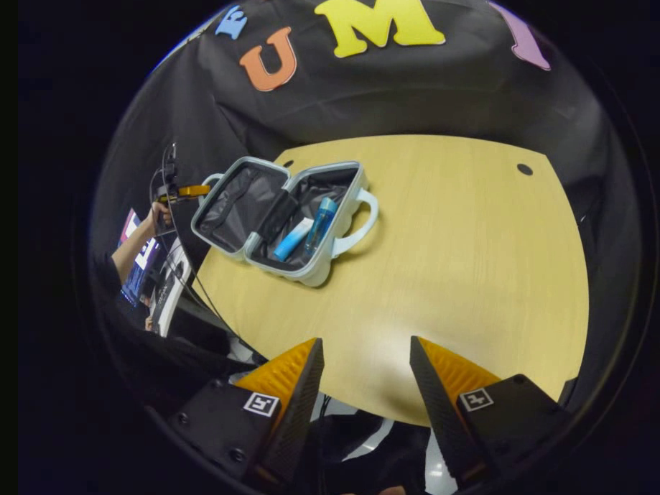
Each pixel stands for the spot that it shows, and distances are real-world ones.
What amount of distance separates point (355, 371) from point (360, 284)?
0.195 m

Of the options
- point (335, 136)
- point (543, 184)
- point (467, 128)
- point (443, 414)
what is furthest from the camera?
point (335, 136)

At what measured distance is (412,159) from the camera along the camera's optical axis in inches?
24.61

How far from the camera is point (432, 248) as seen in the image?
43.8cm

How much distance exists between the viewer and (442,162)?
570 millimetres

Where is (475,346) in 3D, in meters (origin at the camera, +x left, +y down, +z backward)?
(-0.235, 0.181, -0.299)

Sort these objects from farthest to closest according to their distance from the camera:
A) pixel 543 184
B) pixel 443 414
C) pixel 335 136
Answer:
pixel 335 136 → pixel 543 184 → pixel 443 414

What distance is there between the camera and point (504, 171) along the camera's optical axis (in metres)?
0.464

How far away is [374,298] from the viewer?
0.434 m

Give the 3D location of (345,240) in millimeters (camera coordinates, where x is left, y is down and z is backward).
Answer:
(-32, -18, -483)

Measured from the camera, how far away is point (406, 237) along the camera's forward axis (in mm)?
482

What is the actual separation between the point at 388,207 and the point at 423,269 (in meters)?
0.209

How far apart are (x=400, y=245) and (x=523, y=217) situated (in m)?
0.293

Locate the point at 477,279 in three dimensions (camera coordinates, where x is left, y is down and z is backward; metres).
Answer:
(-0.264, 0.060, -0.363)

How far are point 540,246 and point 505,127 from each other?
1.676 feet

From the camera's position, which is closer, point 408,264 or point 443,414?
point 443,414

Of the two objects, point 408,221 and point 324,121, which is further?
point 324,121

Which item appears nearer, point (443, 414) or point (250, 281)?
point (443, 414)

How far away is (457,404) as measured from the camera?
0.062 meters

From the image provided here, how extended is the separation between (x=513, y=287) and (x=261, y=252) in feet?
1.870

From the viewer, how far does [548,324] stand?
251mm

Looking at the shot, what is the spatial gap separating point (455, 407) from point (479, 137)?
2.889 feet

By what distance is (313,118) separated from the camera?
32.73 inches
